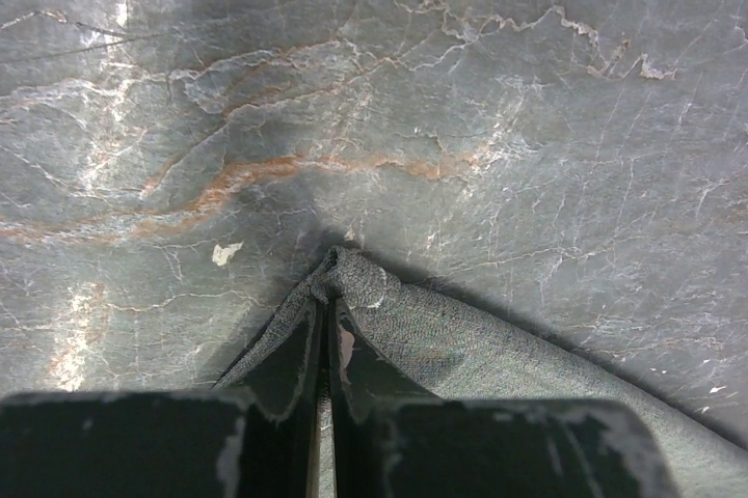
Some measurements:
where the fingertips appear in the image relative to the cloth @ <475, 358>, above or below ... Above.
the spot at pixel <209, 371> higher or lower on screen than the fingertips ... Lower.
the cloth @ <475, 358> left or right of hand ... Right.
